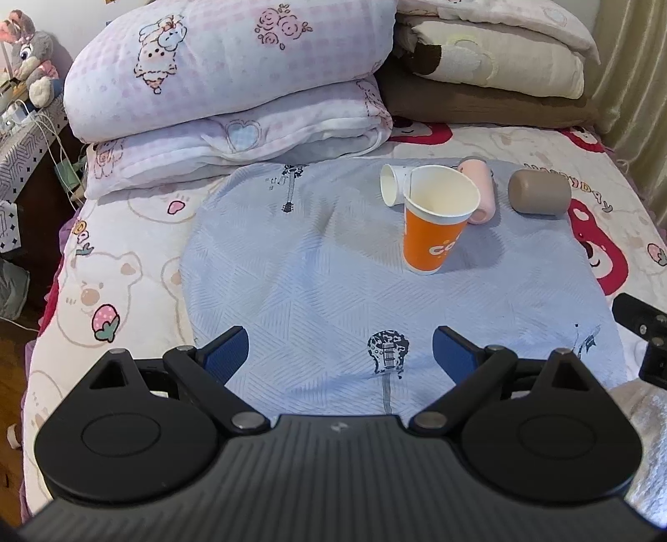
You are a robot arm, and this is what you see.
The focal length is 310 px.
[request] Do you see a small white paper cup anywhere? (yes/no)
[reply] yes
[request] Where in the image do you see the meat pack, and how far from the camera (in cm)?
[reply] I can't find the meat pack in this picture.
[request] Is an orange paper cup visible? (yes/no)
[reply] yes
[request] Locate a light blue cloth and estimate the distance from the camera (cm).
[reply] (317, 275), 44 cm
